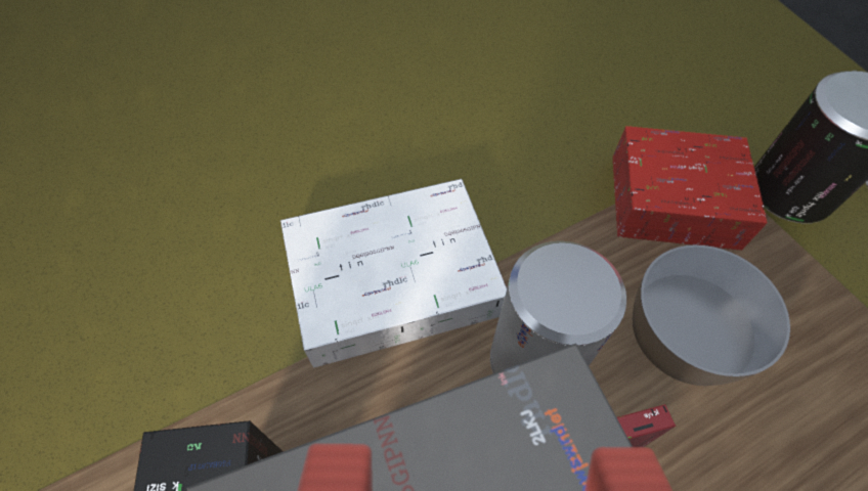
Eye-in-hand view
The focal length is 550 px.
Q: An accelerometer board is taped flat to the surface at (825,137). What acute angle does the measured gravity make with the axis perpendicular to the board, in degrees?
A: 90 deg
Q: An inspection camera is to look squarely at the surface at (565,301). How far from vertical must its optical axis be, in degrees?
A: 0 deg
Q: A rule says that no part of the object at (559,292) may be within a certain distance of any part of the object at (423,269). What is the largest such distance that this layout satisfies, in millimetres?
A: 10 mm
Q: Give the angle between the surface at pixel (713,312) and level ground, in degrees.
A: 0 deg
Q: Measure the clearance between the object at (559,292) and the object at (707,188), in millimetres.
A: 106 mm
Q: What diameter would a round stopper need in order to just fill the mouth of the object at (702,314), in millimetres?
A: 99 mm
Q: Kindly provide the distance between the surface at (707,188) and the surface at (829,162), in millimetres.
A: 85 mm
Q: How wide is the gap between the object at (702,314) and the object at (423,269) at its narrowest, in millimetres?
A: 93 mm
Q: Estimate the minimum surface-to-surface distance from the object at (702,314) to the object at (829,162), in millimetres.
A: 96 mm
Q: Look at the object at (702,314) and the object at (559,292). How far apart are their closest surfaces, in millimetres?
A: 43 mm
